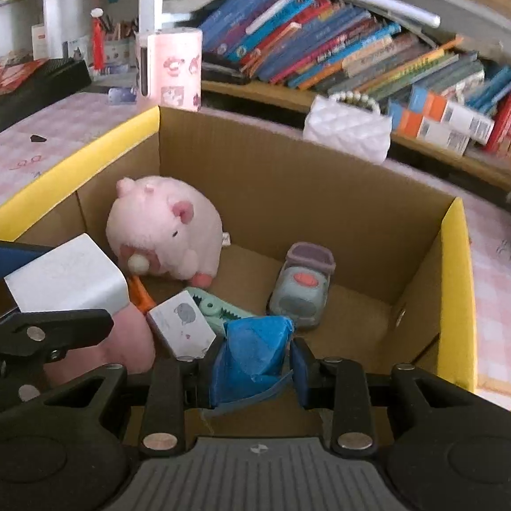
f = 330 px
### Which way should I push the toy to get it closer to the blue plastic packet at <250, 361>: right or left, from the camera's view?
right

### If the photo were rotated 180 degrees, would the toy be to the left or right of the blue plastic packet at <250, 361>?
right

